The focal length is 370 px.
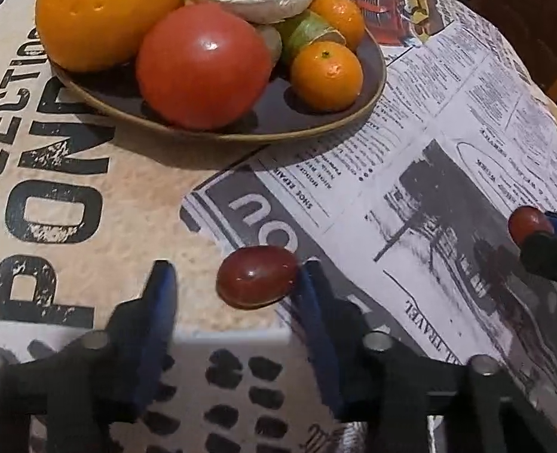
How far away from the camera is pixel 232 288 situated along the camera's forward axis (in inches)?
4.72

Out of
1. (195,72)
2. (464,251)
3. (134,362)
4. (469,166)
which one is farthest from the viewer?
(469,166)

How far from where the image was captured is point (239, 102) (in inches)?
4.85

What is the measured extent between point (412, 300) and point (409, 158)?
0.079 m

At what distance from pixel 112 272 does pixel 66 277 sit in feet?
0.058

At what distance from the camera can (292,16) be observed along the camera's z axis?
15.0 cm

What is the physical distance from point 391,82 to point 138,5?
0.157m

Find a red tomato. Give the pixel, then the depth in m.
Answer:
[202, 64], 0.110 m

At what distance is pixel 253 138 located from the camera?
0.445 ft

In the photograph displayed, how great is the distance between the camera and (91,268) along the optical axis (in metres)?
0.119

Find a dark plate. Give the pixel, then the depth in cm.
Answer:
(373, 85), 17.9 cm

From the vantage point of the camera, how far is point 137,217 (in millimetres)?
133

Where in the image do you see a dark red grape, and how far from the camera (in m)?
(256,276), 0.120 m

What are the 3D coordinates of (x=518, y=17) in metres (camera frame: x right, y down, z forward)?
(1.368, -1.066, 1.455)

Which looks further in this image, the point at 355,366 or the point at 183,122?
the point at 183,122

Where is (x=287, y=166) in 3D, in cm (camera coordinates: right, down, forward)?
(0.4, -2.6, 16.0)

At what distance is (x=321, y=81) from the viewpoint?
0.151m

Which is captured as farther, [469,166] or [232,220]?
[469,166]

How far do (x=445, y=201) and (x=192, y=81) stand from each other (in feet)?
0.451

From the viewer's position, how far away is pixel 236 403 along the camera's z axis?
0.110 meters
